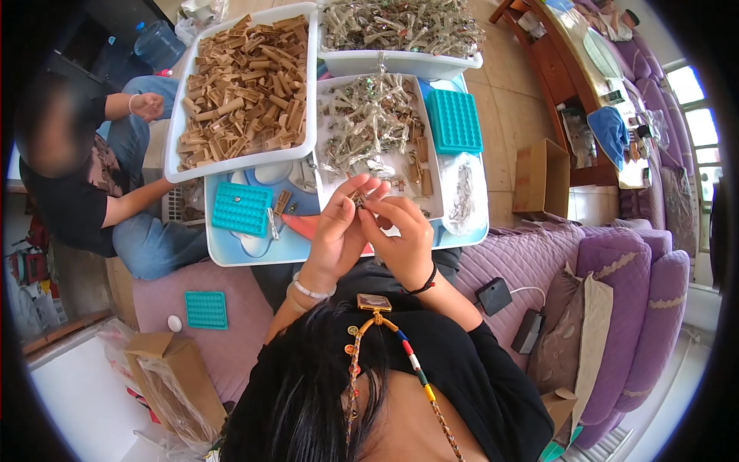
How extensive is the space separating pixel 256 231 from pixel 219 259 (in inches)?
4.39

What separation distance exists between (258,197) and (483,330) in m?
0.46

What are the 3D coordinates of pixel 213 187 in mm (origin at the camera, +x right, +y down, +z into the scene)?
(-319, -97, 404)

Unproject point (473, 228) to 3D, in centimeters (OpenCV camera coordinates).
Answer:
(20.3, -1.4, 42.4)

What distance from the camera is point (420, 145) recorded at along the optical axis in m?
0.42

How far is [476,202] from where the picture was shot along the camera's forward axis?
17.19 inches

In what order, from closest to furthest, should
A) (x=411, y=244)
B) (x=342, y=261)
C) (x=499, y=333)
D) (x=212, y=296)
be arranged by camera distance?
(x=411, y=244)
(x=342, y=261)
(x=212, y=296)
(x=499, y=333)

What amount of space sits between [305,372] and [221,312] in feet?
1.41

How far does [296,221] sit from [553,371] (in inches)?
33.18

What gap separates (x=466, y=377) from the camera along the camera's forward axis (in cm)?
19.6

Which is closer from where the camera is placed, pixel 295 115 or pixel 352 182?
pixel 352 182

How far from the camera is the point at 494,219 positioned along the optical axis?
1053mm

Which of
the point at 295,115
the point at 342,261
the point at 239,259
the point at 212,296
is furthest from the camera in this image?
the point at 212,296

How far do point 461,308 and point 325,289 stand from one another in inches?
7.73

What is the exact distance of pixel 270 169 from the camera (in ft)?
1.37

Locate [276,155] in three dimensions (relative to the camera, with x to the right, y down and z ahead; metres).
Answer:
(-0.131, -0.115, 0.308)

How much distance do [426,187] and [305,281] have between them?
27.8cm

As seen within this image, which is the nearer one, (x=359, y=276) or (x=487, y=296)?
(x=359, y=276)

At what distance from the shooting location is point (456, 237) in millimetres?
434

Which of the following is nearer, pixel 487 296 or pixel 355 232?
pixel 355 232

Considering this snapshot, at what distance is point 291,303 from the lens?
0.31 metres

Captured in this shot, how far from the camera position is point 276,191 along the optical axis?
1.389ft

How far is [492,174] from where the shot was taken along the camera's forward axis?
3.419ft
